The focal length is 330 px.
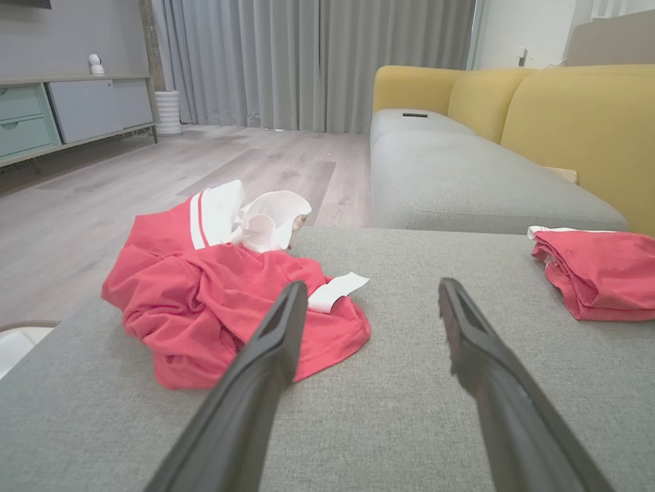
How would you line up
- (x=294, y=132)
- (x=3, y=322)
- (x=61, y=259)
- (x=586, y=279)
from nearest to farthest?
(x=586, y=279), (x=3, y=322), (x=61, y=259), (x=294, y=132)

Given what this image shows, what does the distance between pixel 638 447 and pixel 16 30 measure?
9.968 ft

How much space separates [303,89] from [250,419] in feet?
13.007

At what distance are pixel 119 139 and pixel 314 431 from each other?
345.9 centimetres

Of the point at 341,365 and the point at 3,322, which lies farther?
the point at 3,322

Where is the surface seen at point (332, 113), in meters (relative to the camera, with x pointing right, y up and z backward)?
(0.066, 1.445, -3.712)

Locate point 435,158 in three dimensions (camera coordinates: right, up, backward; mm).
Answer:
(328, 267, -989)

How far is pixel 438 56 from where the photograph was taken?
10.950ft

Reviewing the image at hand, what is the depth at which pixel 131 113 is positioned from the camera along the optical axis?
2576mm

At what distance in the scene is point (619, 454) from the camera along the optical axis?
0.183m

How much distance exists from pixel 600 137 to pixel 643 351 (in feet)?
2.927

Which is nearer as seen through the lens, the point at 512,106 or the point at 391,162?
the point at 391,162

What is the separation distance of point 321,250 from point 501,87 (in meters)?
1.686

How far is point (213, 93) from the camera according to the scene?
12.365ft

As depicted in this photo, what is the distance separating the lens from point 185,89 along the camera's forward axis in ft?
12.435

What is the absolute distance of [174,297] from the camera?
26.3 cm

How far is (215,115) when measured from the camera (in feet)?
12.693

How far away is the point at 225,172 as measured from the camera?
2.160 m

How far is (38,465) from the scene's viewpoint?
21.1cm

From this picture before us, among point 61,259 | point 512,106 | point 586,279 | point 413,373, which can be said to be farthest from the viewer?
point 512,106

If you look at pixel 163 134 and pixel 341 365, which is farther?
pixel 163 134

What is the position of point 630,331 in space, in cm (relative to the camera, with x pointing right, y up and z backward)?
(28.2, -7.9, -26.9)

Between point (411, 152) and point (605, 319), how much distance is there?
0.889 meters
